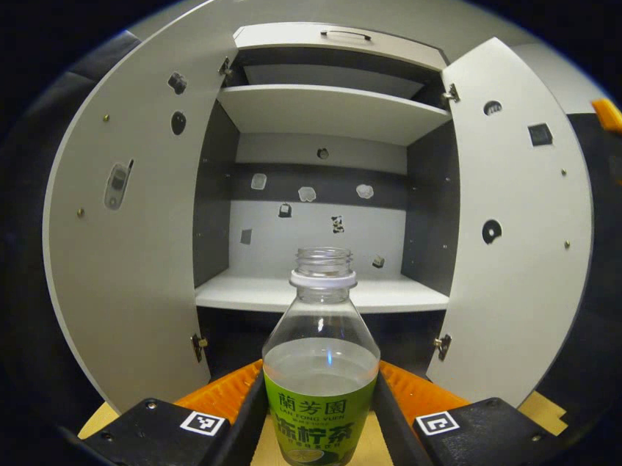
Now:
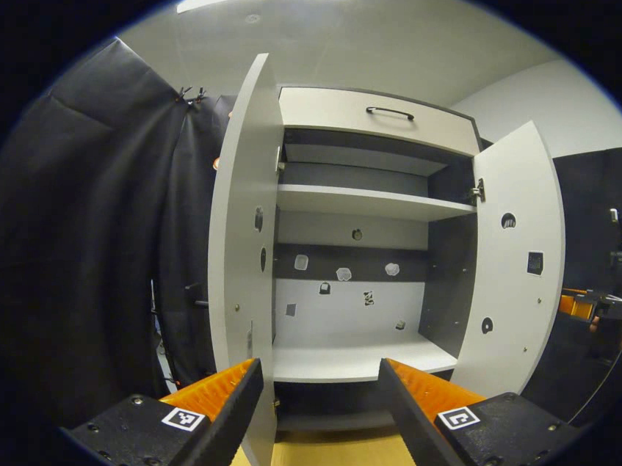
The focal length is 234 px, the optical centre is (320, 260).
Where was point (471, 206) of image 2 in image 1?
[446, 110]
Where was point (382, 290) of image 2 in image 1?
[353, 216]
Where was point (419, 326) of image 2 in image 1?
[402, 265]
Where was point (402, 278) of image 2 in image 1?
[377, 203]
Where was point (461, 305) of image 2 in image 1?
[448, 221]
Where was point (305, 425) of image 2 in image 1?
hidden
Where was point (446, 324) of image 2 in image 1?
[433, 251]
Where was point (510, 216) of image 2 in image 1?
[493, 103]
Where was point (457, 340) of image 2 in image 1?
[448, 270]
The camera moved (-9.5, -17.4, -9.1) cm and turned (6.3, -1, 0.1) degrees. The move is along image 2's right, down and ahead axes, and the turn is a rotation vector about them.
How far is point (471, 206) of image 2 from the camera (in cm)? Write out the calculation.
Match in image 1: (446, 110)
Lens distortion: too large to triangulate
Depth by eye ≈ 47.3 cm
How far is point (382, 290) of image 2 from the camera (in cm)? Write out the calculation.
Match in image 1: (353, 216)
Lens distortion: too large to triangulate
Depth by eye ≈ 72.2 cm
